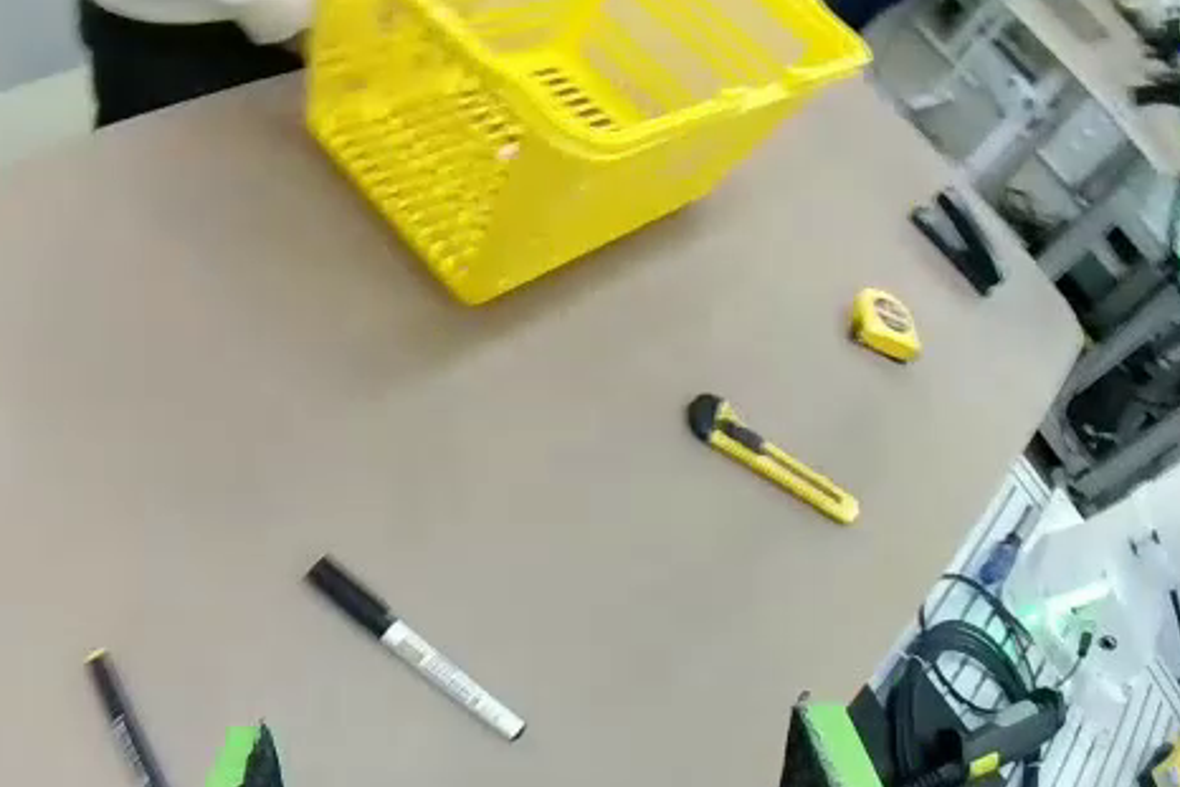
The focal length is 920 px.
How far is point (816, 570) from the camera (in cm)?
59.3
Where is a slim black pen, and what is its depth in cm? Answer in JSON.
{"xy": [135, 740], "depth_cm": 38.4}
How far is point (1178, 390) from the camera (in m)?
2.084
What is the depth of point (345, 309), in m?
0.552
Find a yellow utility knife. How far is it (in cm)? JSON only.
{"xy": [771, 459], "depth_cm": 61.5}
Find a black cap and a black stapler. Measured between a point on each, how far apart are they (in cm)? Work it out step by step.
Black cap: pixel (350, 593), depth ≈ 45.6 cm
Black stapler: pixel (960, 241), depth ≈ 86.1 cm
Gap in the image plane ≈ 62.6 cm
Depth gap = 86.1 - 45.6 = 40.5 cm
Distance = √(gap in the image plane² + depth gap²) = √(62.6² + 40.5²) = 74.6 cm
